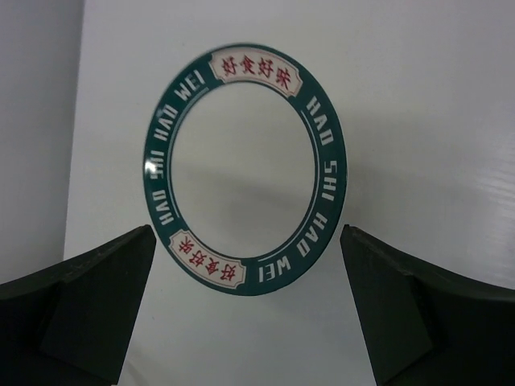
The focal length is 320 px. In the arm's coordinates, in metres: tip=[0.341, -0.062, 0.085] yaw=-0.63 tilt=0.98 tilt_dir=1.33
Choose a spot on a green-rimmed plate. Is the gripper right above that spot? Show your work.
Green-rimmed plate: at (322, 185)
Going straight down, the gripper lands at: (304, 220)
Gap right in the picture ≈ 0.013 m
Gap up in the picture ≈ 0.024 m
Picture right, in the arm's axes = (cos(yaw), sin(yaw)) = (cos(-0.63), sin(-0.63)) = (0.808, -0.589)
Picture up, in the arm's axes = (-sin(yaw), cos(yaw)) = (0.589, 0.808)
Move = gap right * picture right + gap up * picture up = 0.013 * (0.808, -0.589) + 0.024 * (0.589, 0.808) = (0.025, 0.012) m
New position = tip + move = (0.341, -0.062) + (0.025, 0.012) = (0.366, -0.050) m
Distance to move = sqrt(0.025^2 + 0.012^2) = 0.028 m
Lined up (within 0.02 m)? 0.028 >= 0.02, so no
